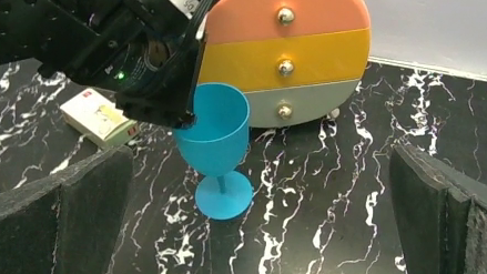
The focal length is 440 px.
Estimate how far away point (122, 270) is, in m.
0.501
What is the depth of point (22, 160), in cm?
61.6
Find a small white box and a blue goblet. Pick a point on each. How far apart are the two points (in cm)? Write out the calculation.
Small white box: at (89, 111), depth ≈ 63.7 cm
Blue goblet: at (214, 143), depth ≈ 44.2 cm
Gap across the image ≈ 21.7 cm
Depth gap = 63.7 − 44.2 = 19.5 cm
Straight-line distance = √(gap across the image² + depth gap²) = √(21.7² + 19.5²) = 29.2 cm
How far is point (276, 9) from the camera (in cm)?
50.3
